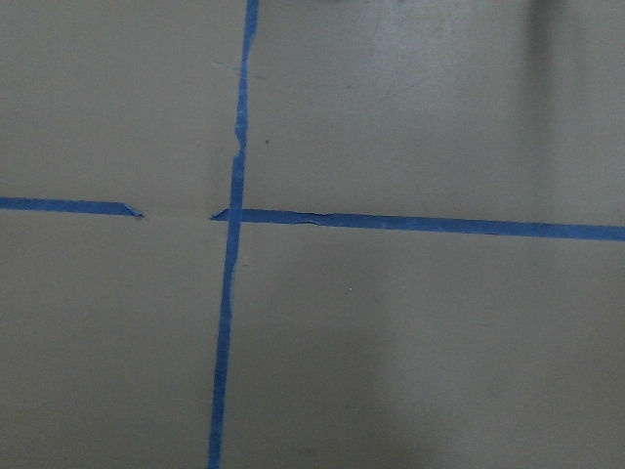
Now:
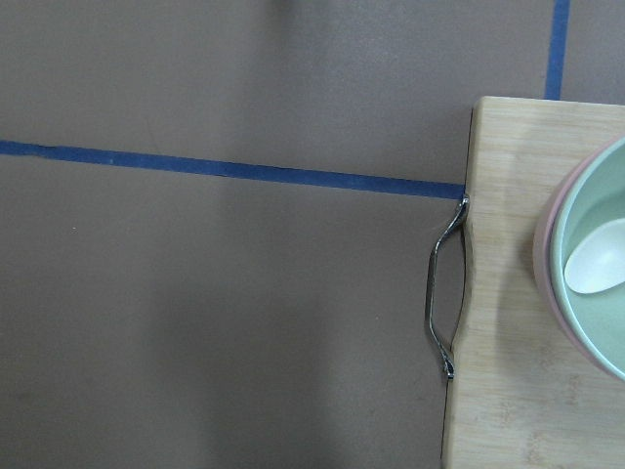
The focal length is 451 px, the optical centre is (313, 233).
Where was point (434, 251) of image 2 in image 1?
out of view
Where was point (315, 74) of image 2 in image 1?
[577, 136]
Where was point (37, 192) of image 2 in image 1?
[314, 257]
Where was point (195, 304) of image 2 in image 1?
[474, 357]
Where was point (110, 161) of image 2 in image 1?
[383, 225]
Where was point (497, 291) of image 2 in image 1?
out of view
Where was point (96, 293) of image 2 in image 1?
[375, 350]
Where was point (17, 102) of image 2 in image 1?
[290, 175]
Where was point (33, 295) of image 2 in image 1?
[315, 353]
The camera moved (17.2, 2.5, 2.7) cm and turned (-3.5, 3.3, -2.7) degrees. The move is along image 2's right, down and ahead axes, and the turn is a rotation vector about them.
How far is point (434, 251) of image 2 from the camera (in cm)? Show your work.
Same point in image 1: out of view, so can't triangulate
Depth ~ 29.4 cm
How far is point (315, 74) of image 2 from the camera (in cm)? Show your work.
Same point in image 1: (577, 136)
Lens distortion: small
Without the rotation = (577, 136) rotated by (3.5, -3.3, 2.7) degrees = (551, 122)
Disparity in x = 551 - 315 = 236 px
Pixels from centre = 551 - 313 = 238 px
Depth = (focal length * move right - pixels from centre * move ahead) / disparity = (451 * 17.2 - 238 * 2.7) / 236 = (7757.2 - 642.6) / 236 = 7114.6 / 236 = 30.1 cm
